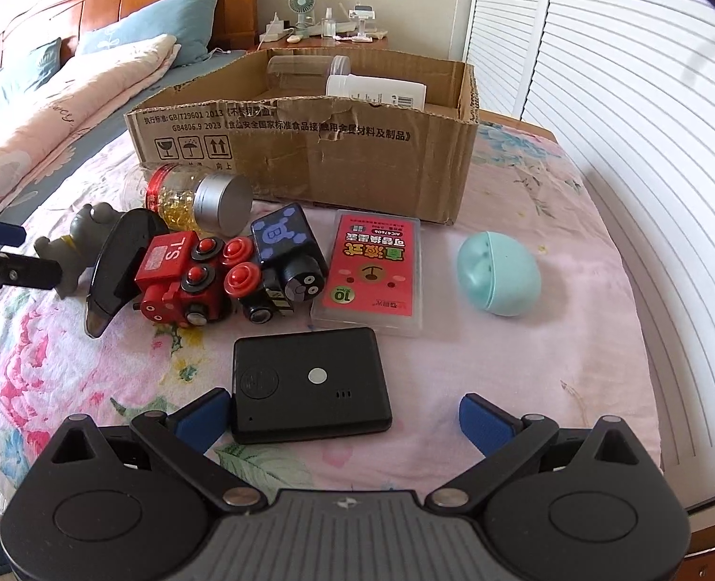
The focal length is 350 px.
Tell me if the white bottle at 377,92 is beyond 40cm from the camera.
nope
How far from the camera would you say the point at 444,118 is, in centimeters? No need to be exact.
approx. 17cm
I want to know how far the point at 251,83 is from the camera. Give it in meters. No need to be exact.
approx. 0.36m
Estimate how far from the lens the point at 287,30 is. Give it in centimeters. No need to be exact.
approx. 107cm
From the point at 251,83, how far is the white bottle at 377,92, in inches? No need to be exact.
approx. 8in
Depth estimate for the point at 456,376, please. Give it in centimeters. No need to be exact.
approx. 16cm
